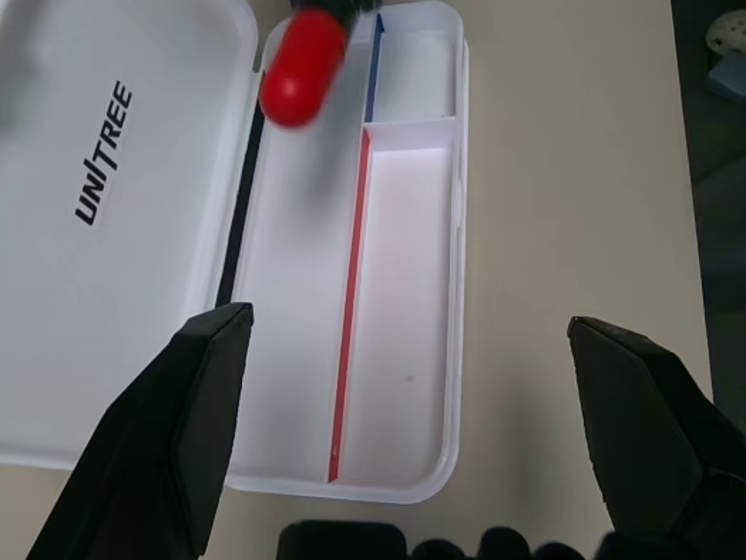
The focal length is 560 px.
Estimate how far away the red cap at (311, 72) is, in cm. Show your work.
Real size ≈ 1.5 cm
Endpoints: (277, 57), (331, 82)
Size in pixels = sqrt((331 - 277)^2 + (82 - 57)^2) = 60 px
Depth = focal length * real size / size in pixels = 560 * 1.5 / 60 = 14.0 cm
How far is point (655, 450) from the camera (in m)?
0.088
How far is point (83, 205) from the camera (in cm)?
17.4
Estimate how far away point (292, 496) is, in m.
0.181
